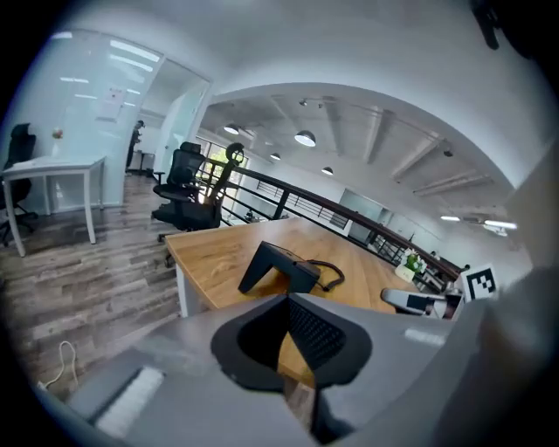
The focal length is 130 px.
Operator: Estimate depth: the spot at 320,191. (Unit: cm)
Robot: Depth: 583.4 centimeters.
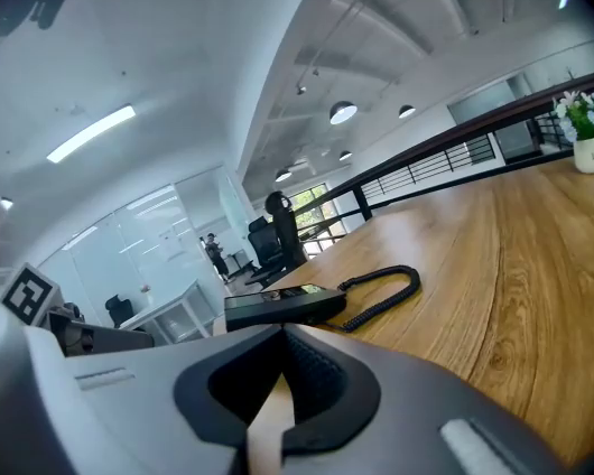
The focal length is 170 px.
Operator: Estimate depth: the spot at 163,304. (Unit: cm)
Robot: Depth: 139.0 centimeters.
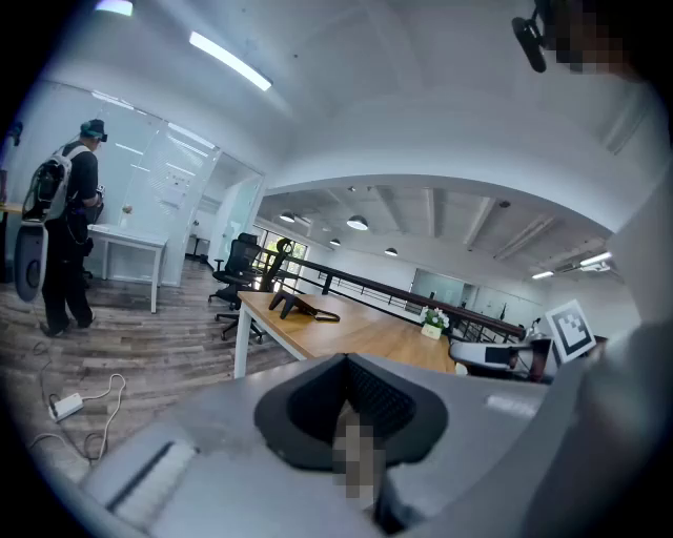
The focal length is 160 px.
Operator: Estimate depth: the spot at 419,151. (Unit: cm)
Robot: Depth: 135.0 centimeters.
